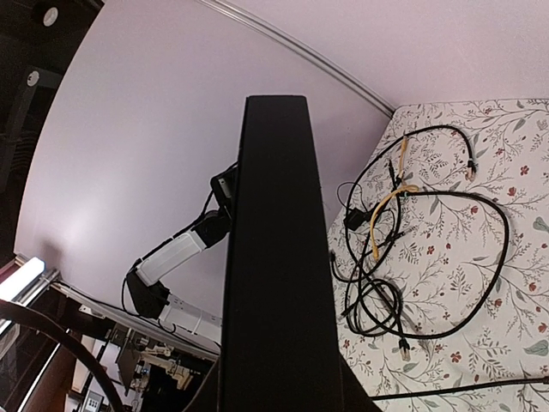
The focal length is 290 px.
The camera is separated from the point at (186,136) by 77 centimeters.
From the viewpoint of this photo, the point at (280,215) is 8 centimeters away.
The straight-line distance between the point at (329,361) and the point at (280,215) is 4 centimeters.
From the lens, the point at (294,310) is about 6 centimeters away.
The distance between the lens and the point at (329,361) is 6 centimeters.
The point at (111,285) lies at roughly 85 centimeters from the camera.
